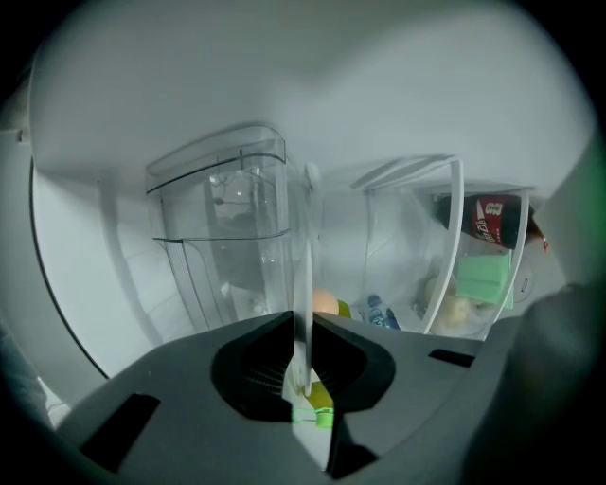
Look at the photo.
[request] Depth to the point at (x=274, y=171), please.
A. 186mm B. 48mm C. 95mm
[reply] C
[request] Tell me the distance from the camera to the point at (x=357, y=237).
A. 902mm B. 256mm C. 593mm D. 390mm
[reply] D
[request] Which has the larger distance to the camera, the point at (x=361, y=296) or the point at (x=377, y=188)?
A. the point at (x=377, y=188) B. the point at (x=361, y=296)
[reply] B
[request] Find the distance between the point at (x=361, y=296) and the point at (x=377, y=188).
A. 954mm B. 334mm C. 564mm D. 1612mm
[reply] B
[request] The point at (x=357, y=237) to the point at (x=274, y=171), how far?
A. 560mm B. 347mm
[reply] B
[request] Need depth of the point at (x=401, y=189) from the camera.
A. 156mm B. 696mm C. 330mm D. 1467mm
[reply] C
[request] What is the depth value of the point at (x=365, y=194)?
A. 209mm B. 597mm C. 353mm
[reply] C
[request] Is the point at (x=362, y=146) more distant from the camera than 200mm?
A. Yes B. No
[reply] B
